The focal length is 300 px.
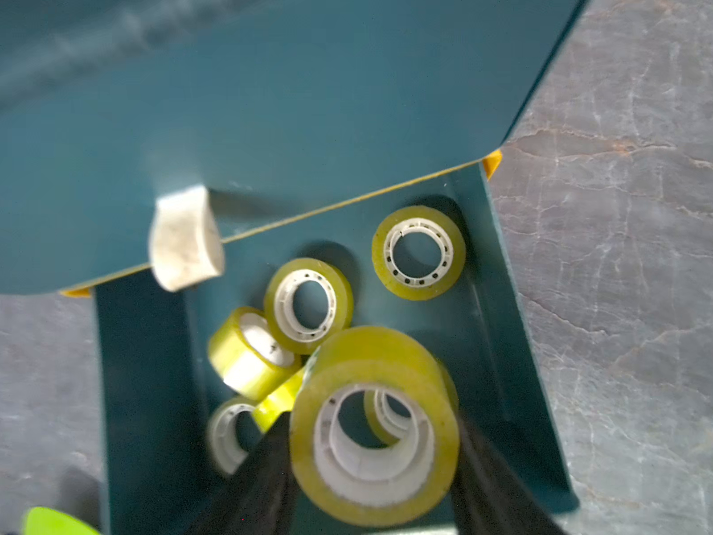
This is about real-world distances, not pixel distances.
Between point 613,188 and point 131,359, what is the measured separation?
26.8cm

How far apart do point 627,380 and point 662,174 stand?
10.8 cm

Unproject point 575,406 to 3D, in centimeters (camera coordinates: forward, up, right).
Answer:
(15.5, -6.9, 11.7)

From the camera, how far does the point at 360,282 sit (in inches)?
7.18

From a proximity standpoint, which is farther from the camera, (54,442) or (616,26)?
(54,442)

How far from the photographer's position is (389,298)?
0.584 ft

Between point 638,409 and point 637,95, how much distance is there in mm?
164

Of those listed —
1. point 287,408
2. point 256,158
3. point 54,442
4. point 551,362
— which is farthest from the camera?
point 54,442

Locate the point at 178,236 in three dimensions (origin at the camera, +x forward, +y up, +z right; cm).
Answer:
(7.2, 0.7, -4.2)

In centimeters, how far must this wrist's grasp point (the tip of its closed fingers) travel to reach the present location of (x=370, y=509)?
2.1

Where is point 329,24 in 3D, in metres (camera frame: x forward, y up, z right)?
(0.043, 0.033, -0.004)

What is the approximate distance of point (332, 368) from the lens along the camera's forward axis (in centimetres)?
7.5

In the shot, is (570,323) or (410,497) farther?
(570,323)

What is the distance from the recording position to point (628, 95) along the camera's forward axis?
0.166m

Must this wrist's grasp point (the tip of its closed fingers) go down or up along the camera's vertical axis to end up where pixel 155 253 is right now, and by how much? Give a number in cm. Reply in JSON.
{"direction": "up", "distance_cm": 5.2}

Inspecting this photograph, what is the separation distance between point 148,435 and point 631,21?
1.124 ft

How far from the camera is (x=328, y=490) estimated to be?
0.078 m

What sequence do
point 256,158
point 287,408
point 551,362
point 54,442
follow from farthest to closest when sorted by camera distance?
point 54,442, point 551,362, point 287,408, point 256,158

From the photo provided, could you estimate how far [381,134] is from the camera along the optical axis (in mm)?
71

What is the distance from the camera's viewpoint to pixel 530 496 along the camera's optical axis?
0.062 meters

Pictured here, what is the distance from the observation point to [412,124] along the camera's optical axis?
0.070 metres

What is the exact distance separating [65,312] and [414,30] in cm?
28.5

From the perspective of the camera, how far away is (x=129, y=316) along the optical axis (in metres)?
0.156

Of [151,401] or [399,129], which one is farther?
[151,401]

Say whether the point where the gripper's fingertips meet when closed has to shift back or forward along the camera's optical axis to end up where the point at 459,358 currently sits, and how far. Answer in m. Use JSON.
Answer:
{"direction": "forward", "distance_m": 0.070}

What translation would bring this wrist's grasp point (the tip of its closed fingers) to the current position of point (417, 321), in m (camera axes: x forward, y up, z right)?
(0.076, 0.020, 0.031)

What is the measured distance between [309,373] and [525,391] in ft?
0.322
